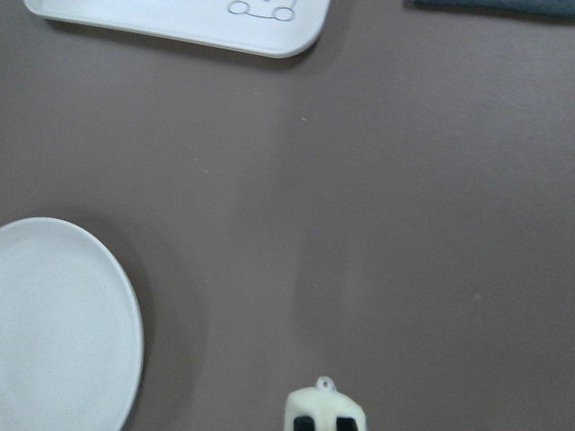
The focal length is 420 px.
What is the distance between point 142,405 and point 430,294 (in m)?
0.23

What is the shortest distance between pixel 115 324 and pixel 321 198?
193 millimetres

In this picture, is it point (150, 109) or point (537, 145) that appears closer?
point (537, 145)

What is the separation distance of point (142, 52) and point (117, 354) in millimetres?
269

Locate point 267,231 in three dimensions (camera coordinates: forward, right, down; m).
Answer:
(0.322, -0.017, 0.013)

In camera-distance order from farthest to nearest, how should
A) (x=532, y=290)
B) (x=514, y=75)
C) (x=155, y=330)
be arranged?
(x=155, y=330) → (x=514, y=75) → (x=532, y=290)

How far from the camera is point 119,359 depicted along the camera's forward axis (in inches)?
12.76

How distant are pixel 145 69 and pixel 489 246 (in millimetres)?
327

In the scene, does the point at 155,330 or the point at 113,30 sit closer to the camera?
the point at 155,330

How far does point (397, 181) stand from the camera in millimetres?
303

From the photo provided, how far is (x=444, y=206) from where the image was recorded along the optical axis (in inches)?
11.49

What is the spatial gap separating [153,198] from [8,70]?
0.24 m

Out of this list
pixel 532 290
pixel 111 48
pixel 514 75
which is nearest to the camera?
pixel 532 290

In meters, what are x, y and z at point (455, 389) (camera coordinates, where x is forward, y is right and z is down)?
(0.269, 0.108, 0.114)

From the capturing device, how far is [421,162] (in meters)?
0.30

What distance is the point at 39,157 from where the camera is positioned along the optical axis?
39.7 centimetres

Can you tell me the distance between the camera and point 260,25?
35.5 cm

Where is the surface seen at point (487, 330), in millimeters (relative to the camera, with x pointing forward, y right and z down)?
(270, 129, 76)

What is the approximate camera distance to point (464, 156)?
0.29 metres

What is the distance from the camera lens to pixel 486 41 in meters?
0.31

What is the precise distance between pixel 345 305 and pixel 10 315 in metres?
0.28

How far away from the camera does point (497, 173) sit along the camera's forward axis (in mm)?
287
